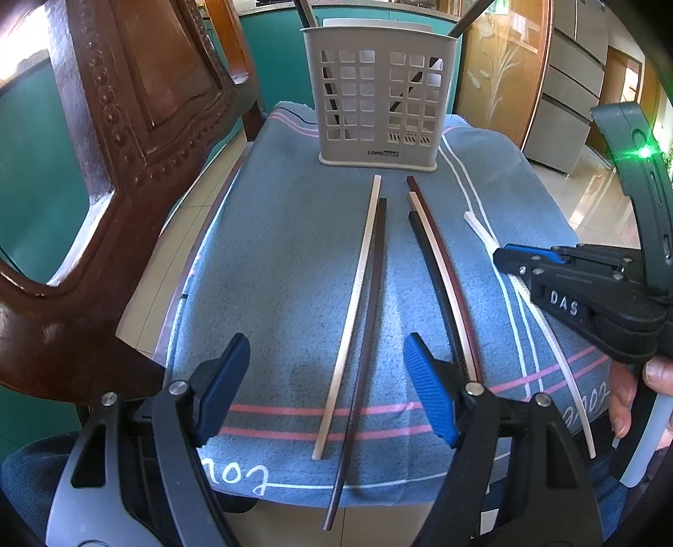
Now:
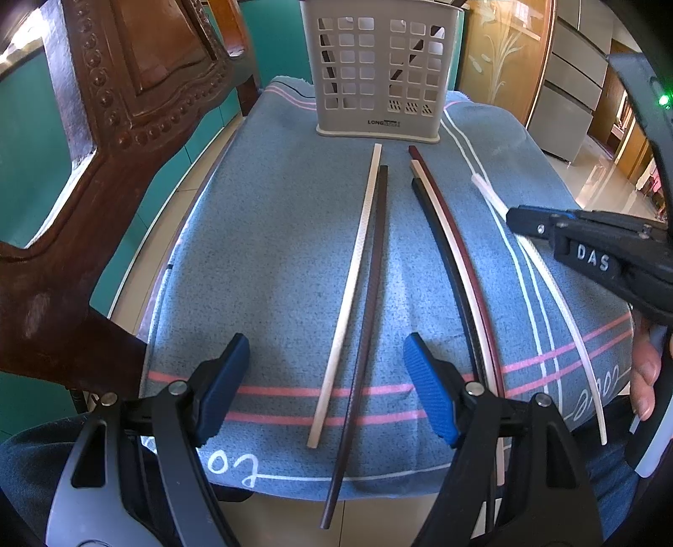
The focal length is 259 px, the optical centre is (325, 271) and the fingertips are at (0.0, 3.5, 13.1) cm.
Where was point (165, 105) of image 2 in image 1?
[176, 141]
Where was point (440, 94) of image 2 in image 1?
[437, 124]
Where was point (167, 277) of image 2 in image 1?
[182, 307]
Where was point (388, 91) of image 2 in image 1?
[387, 122]
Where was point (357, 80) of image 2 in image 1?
[358, 112]
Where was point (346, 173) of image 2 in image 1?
[346, 206]
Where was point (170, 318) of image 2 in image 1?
[188, 346]
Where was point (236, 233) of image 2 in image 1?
[244, 267]
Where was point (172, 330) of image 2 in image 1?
[190, 356]
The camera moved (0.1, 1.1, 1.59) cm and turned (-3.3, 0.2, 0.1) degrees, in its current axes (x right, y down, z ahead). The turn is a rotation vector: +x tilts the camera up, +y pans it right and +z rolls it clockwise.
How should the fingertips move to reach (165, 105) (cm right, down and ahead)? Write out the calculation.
In image 1: (176, 141)
Lens distortion: too large to triangulate
Depth by eye ≈ 12.1 cm
Right of the camera ≈ -10.8 cm
Down from the camera ≈ -11.1 cm
From the fingertips = (right, down, depth) - fingertips = (-10.8, -11.1, 12.1) - (0.0, 3.5, 13.1) = (-10.8, -14.6, -1.0) cm
Between the fingers? no
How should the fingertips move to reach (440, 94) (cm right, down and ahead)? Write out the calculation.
In image 1: (437, 124)
Lens distortion: too large to triangulate
Depth by eye ≈ 18.9 cm
Right of the camera ≈ 11.1 cm
Down from the camera ≈ -17.2 cm
From the fingertips = (right, down, depth) - fingertips = (11.1, -17.2, 18.9) - (0.0, 3.5, 13.1) = (11.1, -20.7, 5.8) cm
Between the fingers? no
